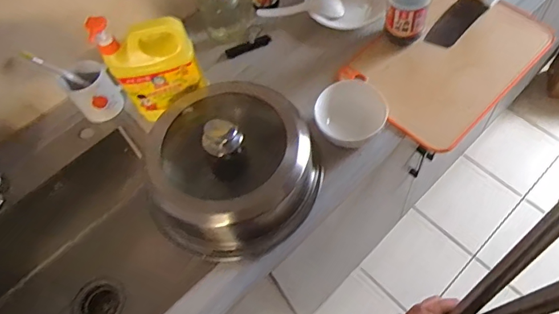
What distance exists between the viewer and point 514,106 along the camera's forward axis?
1.74 m

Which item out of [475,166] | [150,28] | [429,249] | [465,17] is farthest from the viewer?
[475,166]

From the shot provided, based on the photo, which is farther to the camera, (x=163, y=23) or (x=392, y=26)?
(x=392, y=26)

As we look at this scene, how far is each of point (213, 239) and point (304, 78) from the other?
0.38m

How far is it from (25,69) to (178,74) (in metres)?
0.31

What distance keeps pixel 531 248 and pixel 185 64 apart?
0.62 metres

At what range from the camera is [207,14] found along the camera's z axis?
38.73 inches

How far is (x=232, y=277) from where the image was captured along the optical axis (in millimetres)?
748

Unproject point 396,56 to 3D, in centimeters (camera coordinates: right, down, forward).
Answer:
(25.4, -21.7, 90.9)

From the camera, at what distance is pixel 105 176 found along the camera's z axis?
0.96m

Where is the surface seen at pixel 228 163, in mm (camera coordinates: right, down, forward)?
(-89, 11, 776)

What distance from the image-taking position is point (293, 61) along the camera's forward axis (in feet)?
3.10

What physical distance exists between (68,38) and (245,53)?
0.37 metres

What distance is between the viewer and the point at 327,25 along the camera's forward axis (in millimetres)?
974

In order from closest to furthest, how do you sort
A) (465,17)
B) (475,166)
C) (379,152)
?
(379,152) → (465,17) → (475,166)

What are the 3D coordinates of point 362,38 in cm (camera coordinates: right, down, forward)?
(18.7, -26.6, 95.0)

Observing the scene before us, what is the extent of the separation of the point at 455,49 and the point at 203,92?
1.766 feet

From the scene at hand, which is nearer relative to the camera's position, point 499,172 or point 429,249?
point 429,249

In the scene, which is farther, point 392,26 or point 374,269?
point 374,269

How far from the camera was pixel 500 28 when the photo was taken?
35.39 inches

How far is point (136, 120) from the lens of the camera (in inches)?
37.88

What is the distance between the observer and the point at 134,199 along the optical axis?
1042 millimetres

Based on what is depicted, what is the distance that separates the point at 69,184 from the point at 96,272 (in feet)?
0.82
